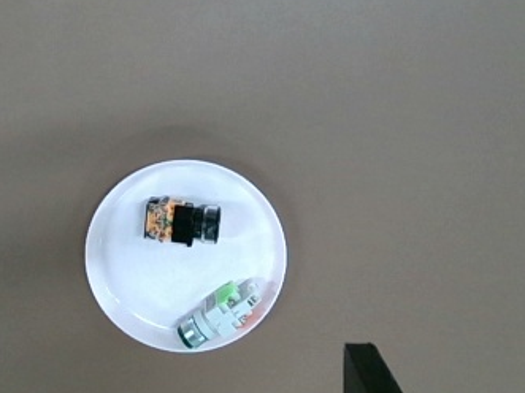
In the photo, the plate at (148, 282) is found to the left of the gripper.
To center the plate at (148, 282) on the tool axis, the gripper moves 1.5 inches left and 5.1 inches down.
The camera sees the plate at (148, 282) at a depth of 22.9 inches.
